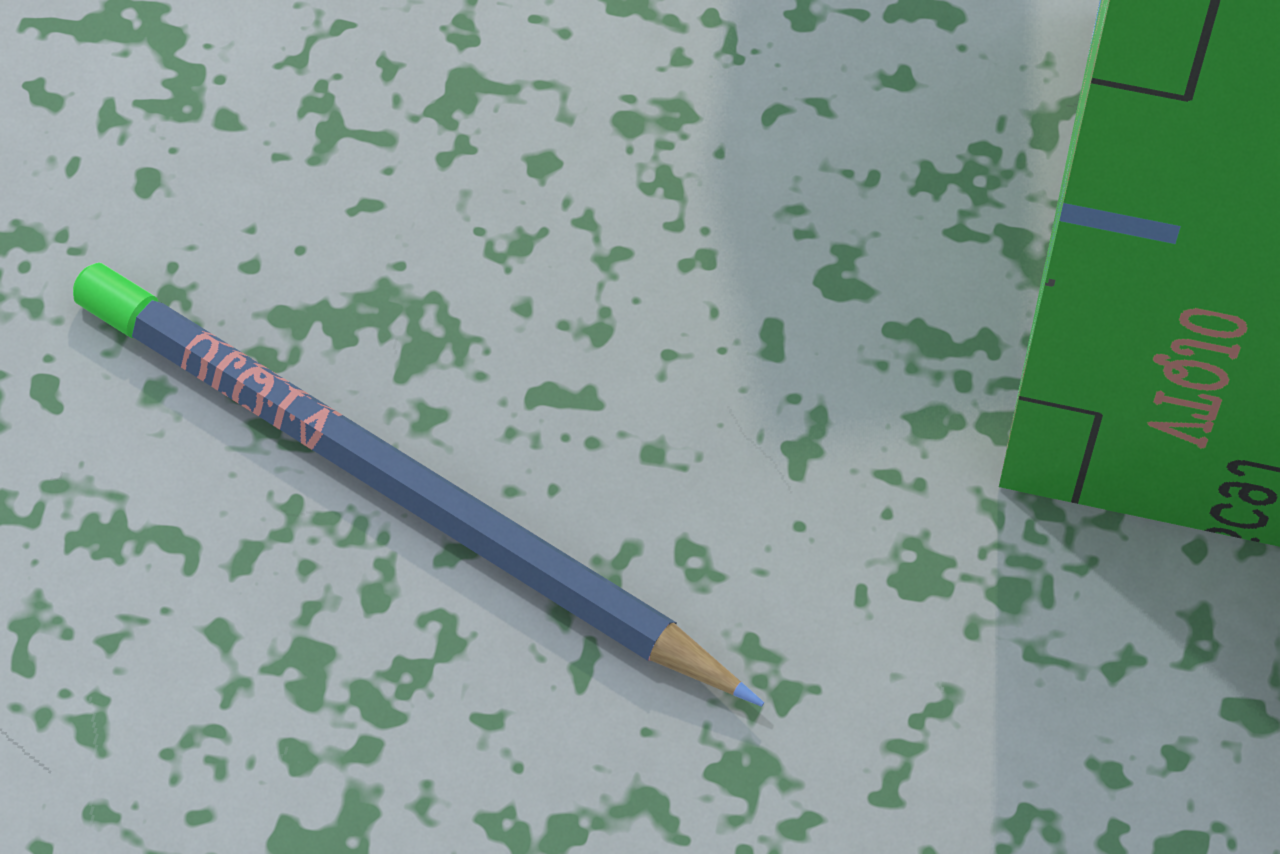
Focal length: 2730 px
Q1. distance from camera to pixel 978,25?
A1. 482 millimeters

Q2. From the camera, how far is the pencil at 401,478?
A2. 427 millimeters

Q3. If you stretched a string from pixel 1115,458 straight to the pencil at 401,478, how long would it be?
A3. 111 millimeters

Q4. depth from camera for pixel 1179,335
A4. 386 millimeters

Q5. Find the distance between pixel 1115,458 and the camera.
A5. 418 millimeters

